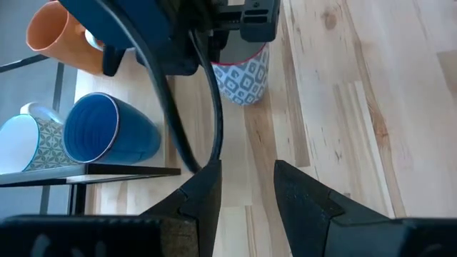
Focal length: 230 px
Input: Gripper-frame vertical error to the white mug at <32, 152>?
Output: The up/down offset of the white mug at <32, 152> from the tool axis, in the gripper's frame, is 6.7 cm down.
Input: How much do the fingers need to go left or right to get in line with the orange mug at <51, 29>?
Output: The left/right displacement of the orange mug at <51, 29> relative to the tool tip is 30.8 cm left.
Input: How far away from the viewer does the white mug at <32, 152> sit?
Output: The estimated depth of the white mug at <32, 152> from the camera is 28.3 cm.
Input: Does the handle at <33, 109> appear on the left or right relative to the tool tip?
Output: Aligning the TCP with the handle at <33, 109> requires a shift to the left.
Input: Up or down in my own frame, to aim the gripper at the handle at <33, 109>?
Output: For pointing at the handle at <33, 109>, the required vertical shift in the gripper frame is down.
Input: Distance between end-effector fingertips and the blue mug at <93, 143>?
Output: The distance from the fingertips to the blue mug at <93, 143> is 27.4 cm.
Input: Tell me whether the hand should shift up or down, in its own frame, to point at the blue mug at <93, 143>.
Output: For pointing at the blue mug at <93, 143>, the required vertical shift in the gripper's frame is down.
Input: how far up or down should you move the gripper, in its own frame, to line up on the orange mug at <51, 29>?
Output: In the tool frame, the up-or-down offset from the tool line to the orange mug at <51, 29> is 8.3 cm up.
